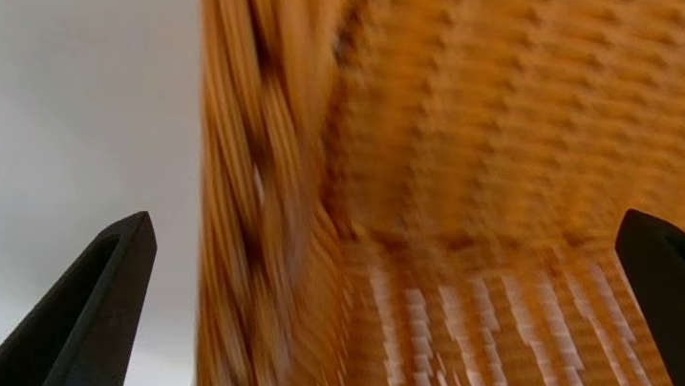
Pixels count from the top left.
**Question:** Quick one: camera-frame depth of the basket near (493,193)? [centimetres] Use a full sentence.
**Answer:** The basket near (493,193) sits 19.6 cm from the camera.

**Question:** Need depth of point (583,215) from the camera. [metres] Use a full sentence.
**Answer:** The distance from the camera to point (583,215) is 0.210 m.

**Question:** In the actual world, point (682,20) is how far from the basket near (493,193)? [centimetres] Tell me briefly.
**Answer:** Straight-line distance, point (682,20) to the basket near (493,193): 7.5 cm.

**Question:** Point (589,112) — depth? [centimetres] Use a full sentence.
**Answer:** From where the picture was taken, point (589,112) is about 19.2 cm away.

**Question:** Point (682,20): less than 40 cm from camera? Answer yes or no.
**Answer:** Yes.

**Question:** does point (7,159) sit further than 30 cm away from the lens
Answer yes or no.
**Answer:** No.

